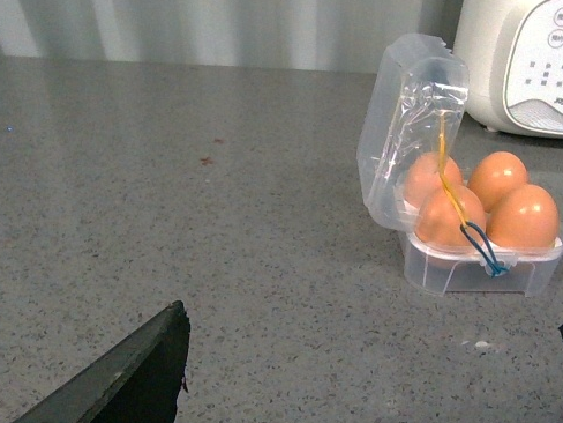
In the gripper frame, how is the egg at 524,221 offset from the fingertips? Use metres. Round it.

right by 0.10 metres, then down by 0.06 metres, then forward by 0.15 metres

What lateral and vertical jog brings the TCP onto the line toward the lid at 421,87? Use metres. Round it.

right by 0.03 metres, then up by 0.02 metres

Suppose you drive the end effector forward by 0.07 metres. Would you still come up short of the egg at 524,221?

yes

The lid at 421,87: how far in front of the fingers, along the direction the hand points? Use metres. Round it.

0.14 metres

